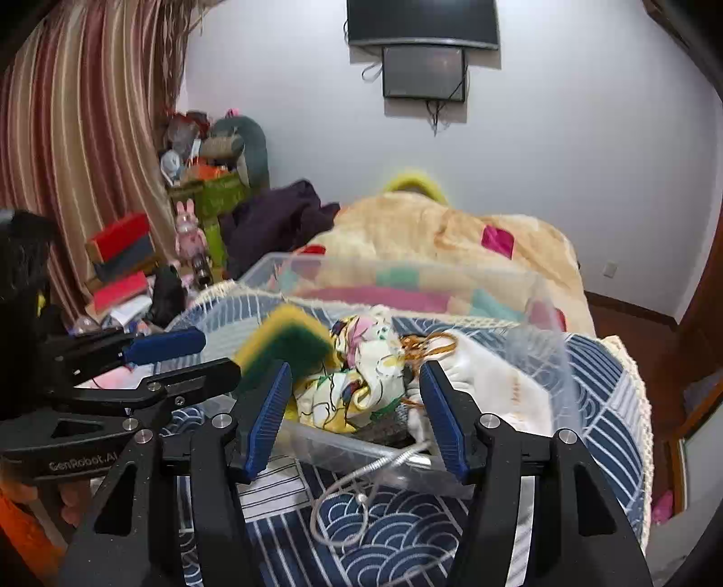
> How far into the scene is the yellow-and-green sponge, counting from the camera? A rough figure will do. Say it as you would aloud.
Fourteen centimetres
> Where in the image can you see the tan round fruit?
No tan round fruit in this image
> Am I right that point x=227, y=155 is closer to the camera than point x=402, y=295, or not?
No
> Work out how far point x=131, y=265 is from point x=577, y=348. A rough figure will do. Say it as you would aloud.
One hundred twenty-nine centimetres
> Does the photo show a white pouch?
Yes
